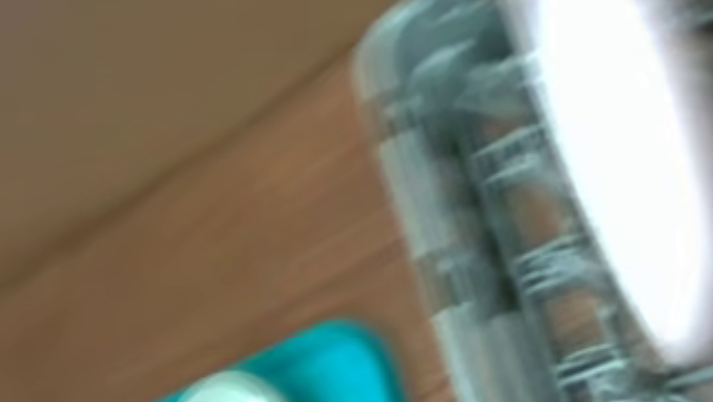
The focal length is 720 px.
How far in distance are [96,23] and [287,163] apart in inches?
6.65

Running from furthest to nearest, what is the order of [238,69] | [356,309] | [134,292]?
[134,292], [238,69], [356,309]

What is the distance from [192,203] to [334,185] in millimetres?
160

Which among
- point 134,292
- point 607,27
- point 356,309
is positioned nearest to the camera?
point 607,27

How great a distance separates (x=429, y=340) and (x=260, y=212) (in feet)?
0.62

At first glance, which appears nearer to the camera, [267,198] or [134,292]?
[267,198]

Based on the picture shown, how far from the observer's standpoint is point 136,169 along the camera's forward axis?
2.088 ft

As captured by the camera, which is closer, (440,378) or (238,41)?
(440,378)

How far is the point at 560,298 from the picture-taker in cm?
38.9

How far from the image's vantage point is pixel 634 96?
198 millimetres

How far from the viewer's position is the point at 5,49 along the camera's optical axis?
0.47m

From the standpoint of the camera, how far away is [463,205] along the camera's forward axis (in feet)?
1.22

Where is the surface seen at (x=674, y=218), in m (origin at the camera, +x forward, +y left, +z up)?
(0.200, -0.090, -0.005)

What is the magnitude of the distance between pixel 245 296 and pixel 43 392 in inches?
11.19

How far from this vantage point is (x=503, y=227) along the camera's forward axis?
0.41 metres

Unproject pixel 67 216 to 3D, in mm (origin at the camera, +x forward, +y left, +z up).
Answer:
(691, 274, -16)

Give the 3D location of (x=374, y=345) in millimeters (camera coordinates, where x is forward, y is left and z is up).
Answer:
(464, -12, -94)

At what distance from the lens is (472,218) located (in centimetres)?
38.1

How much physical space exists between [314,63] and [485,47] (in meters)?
0.18

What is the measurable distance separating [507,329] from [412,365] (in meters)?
0.12

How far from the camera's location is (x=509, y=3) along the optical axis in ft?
1.28

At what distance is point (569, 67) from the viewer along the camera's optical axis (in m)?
0.21

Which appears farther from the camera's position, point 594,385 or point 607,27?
point 594,385
